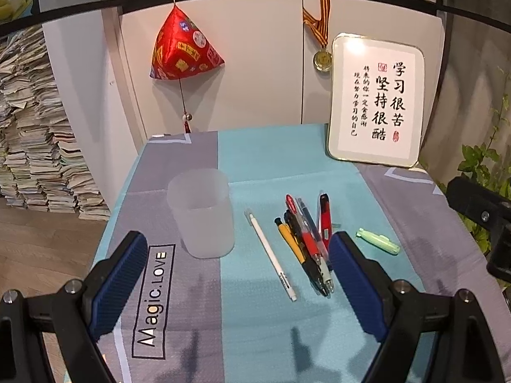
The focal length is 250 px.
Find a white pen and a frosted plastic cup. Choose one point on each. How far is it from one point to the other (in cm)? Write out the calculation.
White pen: at (271, 255), depth ≈ 30.4 cm
Frosted plastic cup: at (201, 212), depth ≈ 25.2 cm
Offset across the image ≈ 10.3 cm
Depth offset = 30.4 − 25.2 = 5.2 cm
Straight-line distance = √(offset across the image² + depth offset²) = √(10.3² + 5.2²) = 11.5 cm
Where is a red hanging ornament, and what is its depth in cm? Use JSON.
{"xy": [182, 47], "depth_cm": 52.7}
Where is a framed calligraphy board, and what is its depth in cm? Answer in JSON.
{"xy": [377, 105], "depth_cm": 41.4}
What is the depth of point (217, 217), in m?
0.267
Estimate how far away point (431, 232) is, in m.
0.297
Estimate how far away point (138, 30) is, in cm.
60.5
